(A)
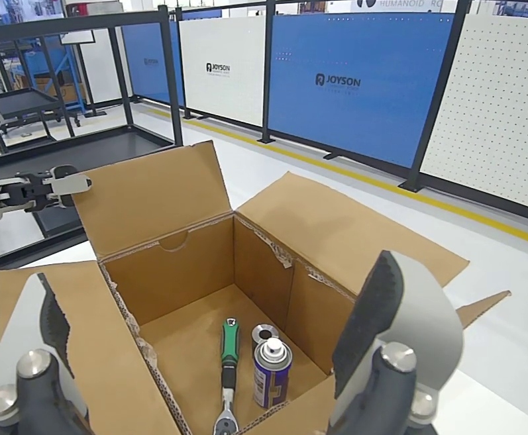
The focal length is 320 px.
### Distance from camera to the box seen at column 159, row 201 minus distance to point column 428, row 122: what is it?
-1.9 metres

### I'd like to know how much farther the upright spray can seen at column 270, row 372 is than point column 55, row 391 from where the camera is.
0.3 metres

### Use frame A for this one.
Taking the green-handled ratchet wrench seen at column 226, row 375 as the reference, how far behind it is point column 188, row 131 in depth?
3.1 metres

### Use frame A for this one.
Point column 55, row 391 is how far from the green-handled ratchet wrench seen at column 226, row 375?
0.4 metres

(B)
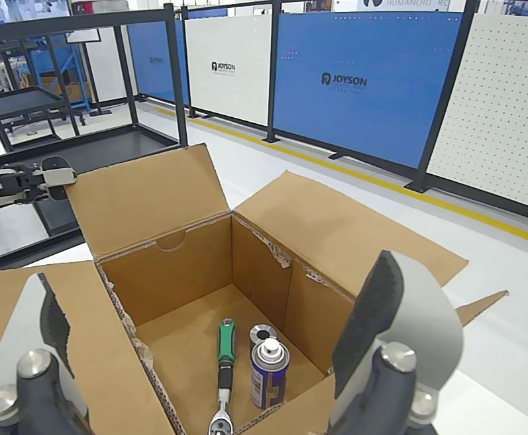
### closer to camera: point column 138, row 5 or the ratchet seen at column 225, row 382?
The ratchet seen at column 225, row 382

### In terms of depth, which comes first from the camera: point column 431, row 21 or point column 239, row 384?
Point column 239, row 384

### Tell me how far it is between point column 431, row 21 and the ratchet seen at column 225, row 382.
2.5 metres

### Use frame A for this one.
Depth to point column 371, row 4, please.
2.5 metres

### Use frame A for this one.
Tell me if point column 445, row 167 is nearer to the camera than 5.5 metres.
Yes

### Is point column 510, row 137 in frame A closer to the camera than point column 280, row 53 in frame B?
Yes

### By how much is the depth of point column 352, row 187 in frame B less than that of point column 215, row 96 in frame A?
1.1 metres

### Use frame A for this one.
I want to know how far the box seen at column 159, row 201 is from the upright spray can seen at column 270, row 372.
0.3 metres

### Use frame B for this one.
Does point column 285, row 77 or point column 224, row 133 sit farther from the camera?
Point column 224, row 133

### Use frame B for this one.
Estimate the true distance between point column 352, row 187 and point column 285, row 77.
1.3 metres

